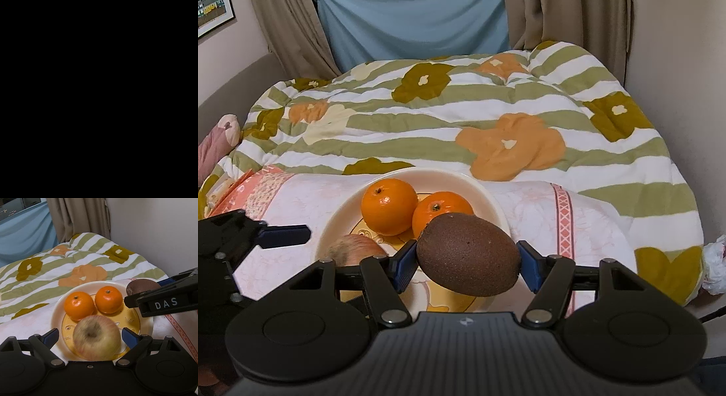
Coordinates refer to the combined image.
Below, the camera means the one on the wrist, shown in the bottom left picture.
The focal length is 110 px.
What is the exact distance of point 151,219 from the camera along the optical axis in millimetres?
668

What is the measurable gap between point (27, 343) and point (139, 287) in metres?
0.156

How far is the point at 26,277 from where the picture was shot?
684 mm

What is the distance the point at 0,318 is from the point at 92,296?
2.070ft

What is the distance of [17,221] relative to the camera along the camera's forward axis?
0.808 m

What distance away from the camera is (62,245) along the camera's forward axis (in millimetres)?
1025

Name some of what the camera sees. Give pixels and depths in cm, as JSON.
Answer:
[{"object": "apple", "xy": [96, 337], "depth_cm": 14.4}, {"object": "plate", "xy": [55, 313], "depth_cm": 22.1}]

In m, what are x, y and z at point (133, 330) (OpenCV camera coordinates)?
(0.068, 0.064, 0.208)

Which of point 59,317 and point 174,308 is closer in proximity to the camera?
point 174,308

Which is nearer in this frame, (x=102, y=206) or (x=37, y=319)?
(x=37, y=319)

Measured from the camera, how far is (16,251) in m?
1.011

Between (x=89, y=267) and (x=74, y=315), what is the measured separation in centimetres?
52.0

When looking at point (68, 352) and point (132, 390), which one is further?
point (68, 352)

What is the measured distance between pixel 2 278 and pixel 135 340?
111.8cm

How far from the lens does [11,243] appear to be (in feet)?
3.004

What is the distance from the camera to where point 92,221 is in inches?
42.89

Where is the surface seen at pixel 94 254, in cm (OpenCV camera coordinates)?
(-2.9, -30.0, 75.4)

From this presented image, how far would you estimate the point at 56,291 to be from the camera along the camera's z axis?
56.7 centimetres
